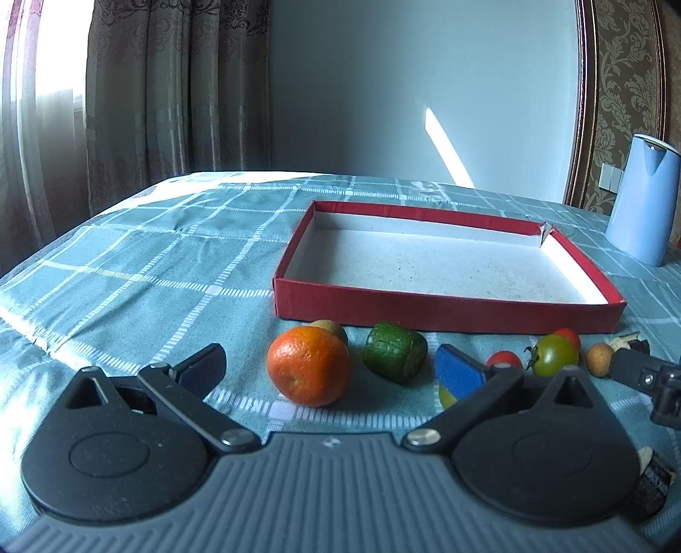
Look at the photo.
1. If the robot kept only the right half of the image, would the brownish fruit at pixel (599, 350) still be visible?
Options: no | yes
yes
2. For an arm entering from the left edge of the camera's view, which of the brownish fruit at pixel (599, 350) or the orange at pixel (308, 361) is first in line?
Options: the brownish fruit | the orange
the orange
